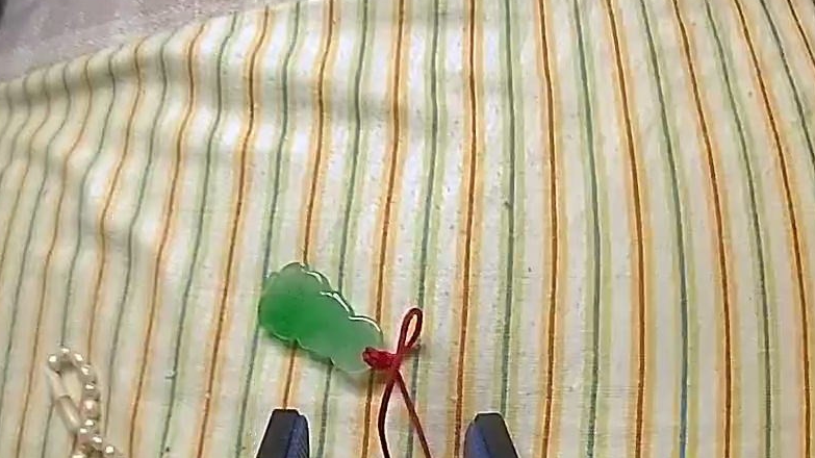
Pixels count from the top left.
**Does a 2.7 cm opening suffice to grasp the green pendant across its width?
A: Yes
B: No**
A

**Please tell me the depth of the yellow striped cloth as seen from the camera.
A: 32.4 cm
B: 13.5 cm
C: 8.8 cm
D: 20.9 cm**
B

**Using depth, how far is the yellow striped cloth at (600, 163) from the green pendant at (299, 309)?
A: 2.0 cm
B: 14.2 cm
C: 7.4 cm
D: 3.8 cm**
C

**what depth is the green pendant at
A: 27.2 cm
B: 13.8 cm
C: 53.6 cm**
B

